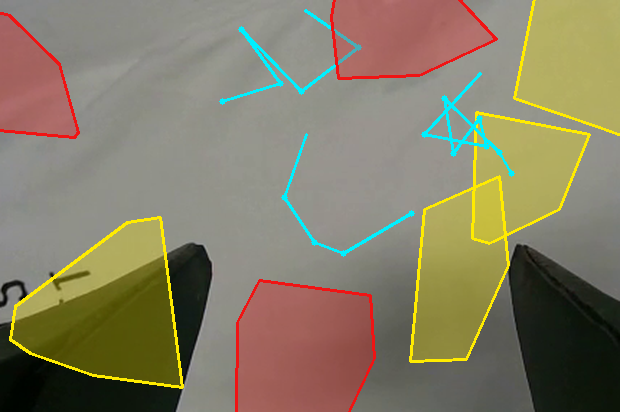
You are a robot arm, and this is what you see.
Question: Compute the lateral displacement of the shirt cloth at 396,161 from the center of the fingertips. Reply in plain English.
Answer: Probably 1.2 centimeters to the right.

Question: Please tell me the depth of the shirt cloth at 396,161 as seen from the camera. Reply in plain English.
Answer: Estimated at 25.6 centimeters.

